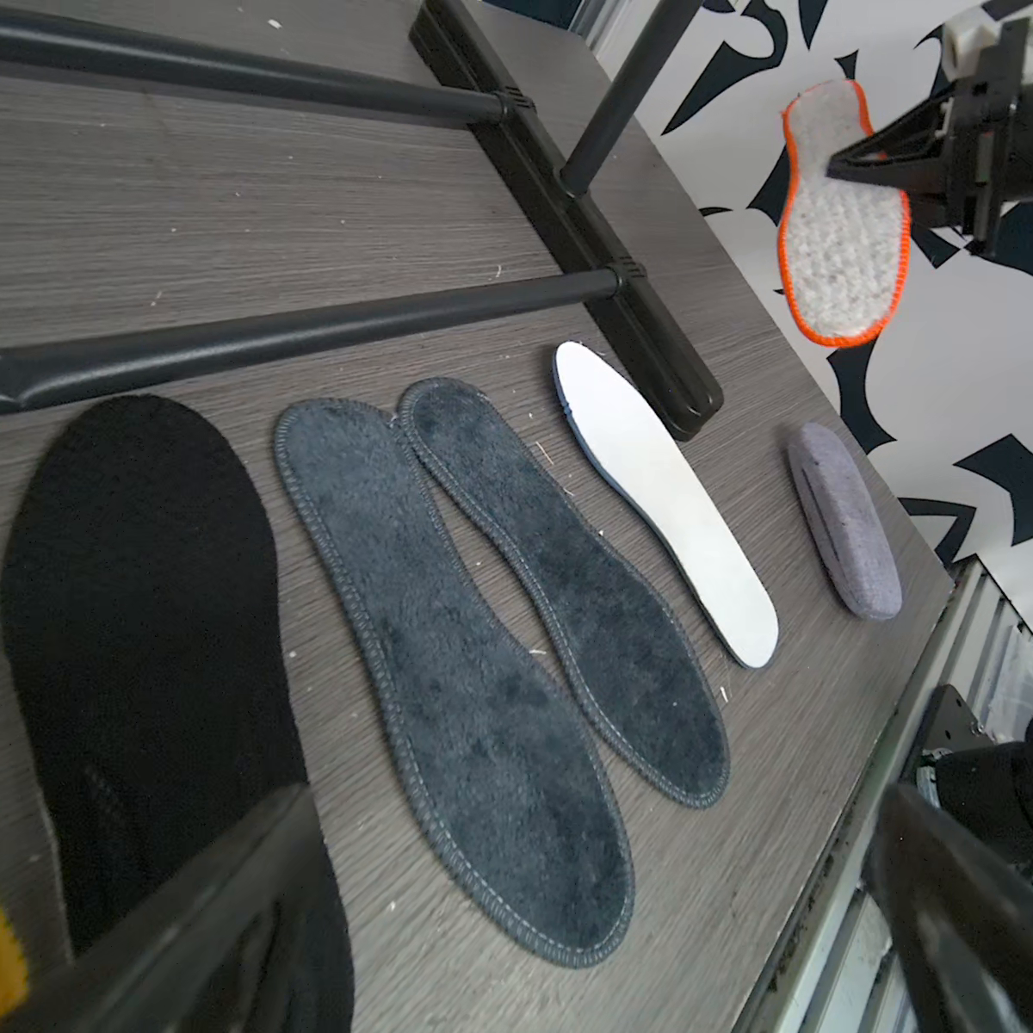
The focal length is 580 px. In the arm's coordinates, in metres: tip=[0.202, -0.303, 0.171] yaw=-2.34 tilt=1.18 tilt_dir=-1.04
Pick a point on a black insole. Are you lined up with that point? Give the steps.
Black insole: at (141, 609)
Going straight down, the gripper lands at: (347, 888)
Gap right in the image ≈ -0.087 m
Gap up in the image ≈ 0.071 m
Image right, in the arm's axes = (cos(yaw), sin(yaw)) = (cos(-2.34), sin(-2.34)) = (-0.696, -0.718)
Image up, in the arm's axes = (-sin(yaw), cos(yaw)) = (0.718, -0.696)
Move = gap right × image right + gap up × image up = -0.087 × (-0.696, -0.718) + 0.071 × (0.718, -0.696) = (0.112, 0.013) m
Target = tip + move = (0.202, -0.303) + (0.112, 0.013) = (0.314, -0.290) m
Distance to move = √(0.112² + 0.013²) = 0.113 m
Lined up (within 0.02 m)? 0.113 ≥ 0.02, so no
